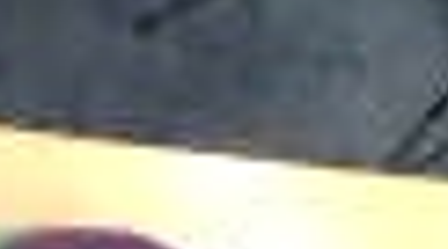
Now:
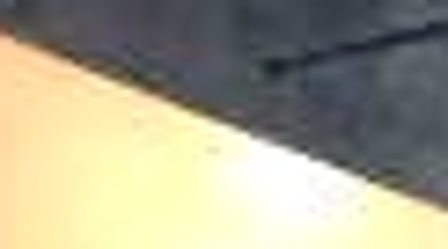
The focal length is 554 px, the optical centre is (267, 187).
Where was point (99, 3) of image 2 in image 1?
out of view
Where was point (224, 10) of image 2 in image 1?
out of view
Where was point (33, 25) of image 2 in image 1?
out of view
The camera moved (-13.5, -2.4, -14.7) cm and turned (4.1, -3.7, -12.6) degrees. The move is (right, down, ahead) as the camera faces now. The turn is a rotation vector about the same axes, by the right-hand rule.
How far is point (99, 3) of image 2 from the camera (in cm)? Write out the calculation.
In image 1: out of view, so can't triangulate
Depth ≈ 122.9 cm
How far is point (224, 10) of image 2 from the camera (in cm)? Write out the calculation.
In image 1: out of view, so can't triangulate
Depth ≈ 136.7 cm
